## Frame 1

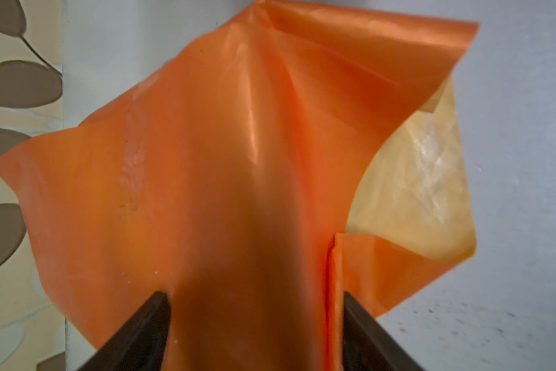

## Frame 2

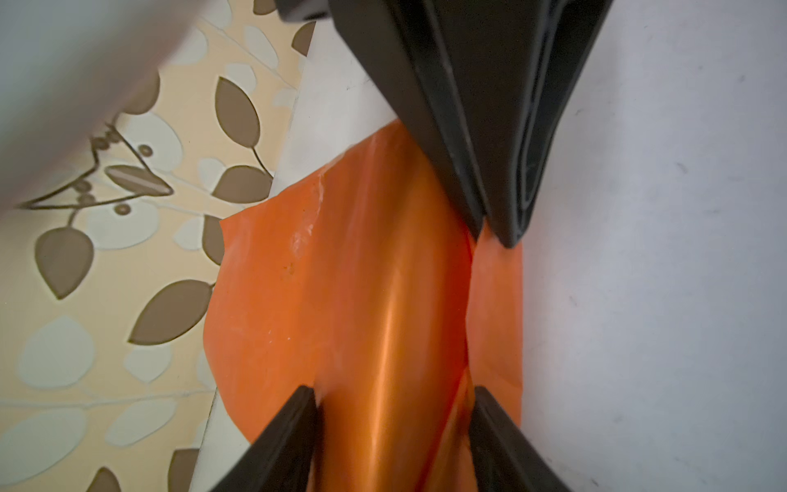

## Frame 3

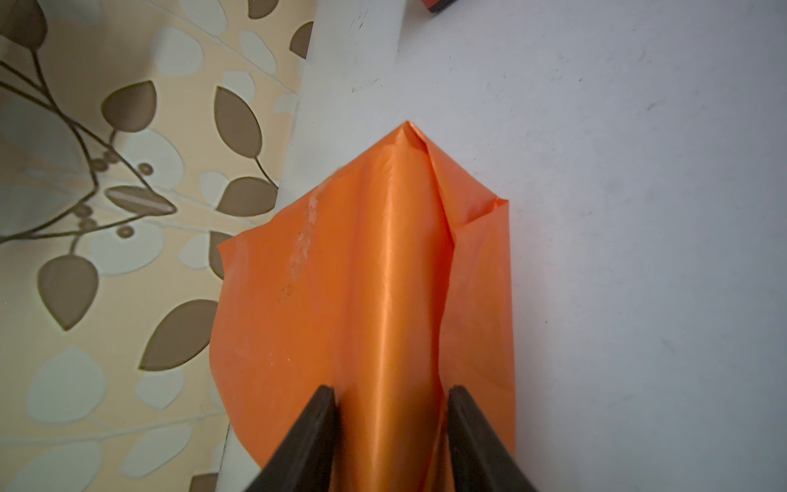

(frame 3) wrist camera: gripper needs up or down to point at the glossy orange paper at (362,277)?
Up from the camera's view.
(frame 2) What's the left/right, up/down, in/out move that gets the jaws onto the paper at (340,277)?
Estimate: 1.9cm left, 2.8cm up and 3.1cm forward.
